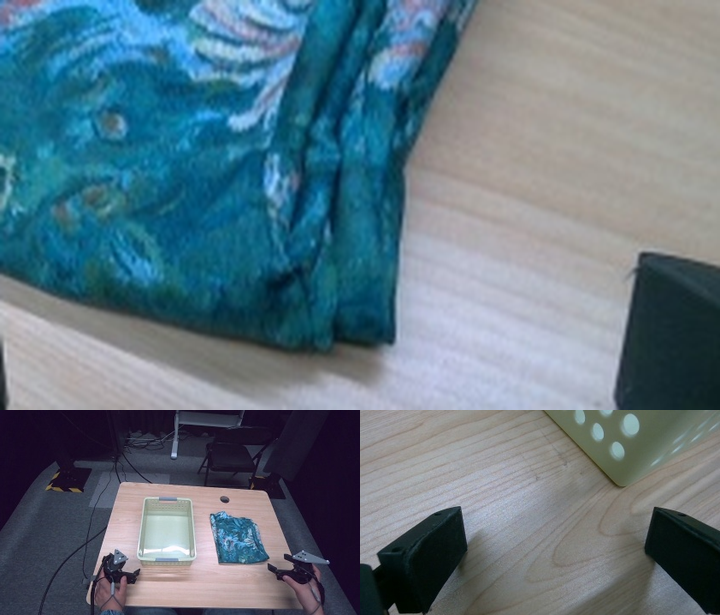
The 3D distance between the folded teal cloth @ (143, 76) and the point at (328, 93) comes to 5.6cm.
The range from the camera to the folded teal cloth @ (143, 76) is 19.1cm.
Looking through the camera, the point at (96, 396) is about 15.0cm away.
